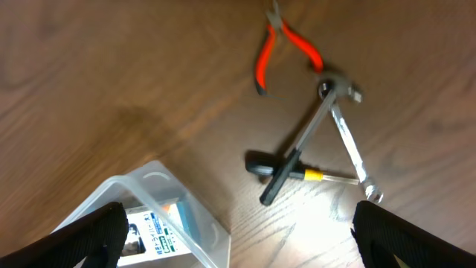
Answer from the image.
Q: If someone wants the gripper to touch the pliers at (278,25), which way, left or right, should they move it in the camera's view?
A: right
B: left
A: A: right
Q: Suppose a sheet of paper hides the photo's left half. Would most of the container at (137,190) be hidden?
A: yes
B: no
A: A: yes
